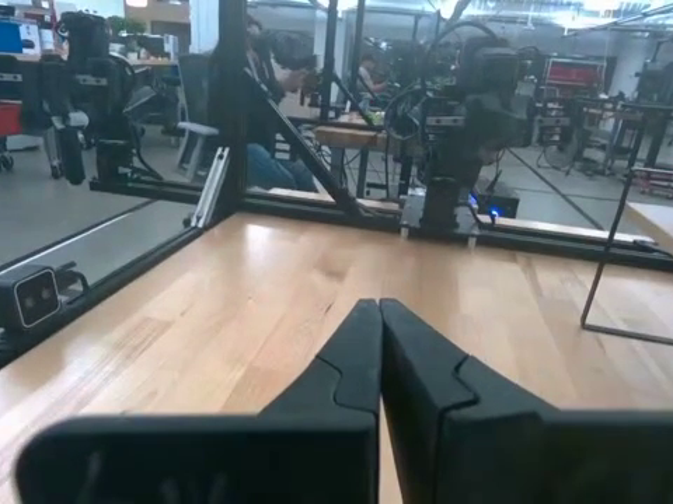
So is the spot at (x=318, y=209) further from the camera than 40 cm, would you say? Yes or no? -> Yes
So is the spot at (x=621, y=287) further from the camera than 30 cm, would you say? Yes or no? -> Yes
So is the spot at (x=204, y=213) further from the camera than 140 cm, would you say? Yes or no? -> No
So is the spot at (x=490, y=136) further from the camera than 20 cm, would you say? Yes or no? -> Yes
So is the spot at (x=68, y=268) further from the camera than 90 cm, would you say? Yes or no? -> No
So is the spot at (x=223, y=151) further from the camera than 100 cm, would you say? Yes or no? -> No
